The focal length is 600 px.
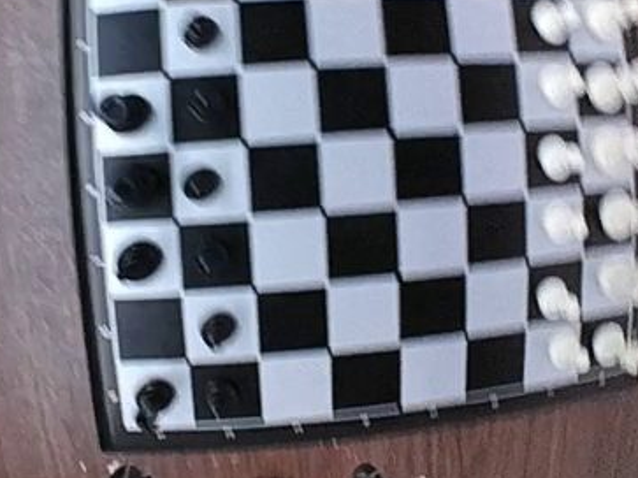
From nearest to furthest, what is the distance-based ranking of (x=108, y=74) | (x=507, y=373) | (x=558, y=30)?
(x=108, y=74) → (x=558, y=30) → (x=507, y=373)

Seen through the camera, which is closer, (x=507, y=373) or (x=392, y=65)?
(x=392, y=65)

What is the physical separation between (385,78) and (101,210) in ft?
0.45

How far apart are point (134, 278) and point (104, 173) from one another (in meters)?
0.05

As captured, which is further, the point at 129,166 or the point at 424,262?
the point at 424,262

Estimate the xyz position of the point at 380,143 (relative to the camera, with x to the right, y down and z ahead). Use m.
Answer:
(0.027, -0.041, 0.255)

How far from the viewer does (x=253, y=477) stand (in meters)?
0.29

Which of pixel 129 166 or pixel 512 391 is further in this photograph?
pixel 512 391

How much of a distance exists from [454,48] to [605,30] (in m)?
0.08

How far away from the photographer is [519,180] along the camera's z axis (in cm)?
26.6

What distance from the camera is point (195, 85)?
0.792 ft

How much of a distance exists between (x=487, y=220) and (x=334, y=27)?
0.361ft

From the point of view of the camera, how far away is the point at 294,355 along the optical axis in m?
0.26

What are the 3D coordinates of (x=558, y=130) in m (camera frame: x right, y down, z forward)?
(0.114, -0.048, 0.265)

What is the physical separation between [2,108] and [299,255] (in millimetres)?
155

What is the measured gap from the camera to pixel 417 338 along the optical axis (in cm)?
27.0

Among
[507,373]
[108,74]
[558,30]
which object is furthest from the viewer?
[507,373]

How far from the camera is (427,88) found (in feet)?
0.84

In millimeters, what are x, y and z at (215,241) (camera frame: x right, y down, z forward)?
(-44, 1, 250)

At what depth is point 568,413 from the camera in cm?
30.6

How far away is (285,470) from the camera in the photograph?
28.8cm

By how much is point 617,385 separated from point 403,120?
0.18 meters

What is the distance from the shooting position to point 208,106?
243 millimetres
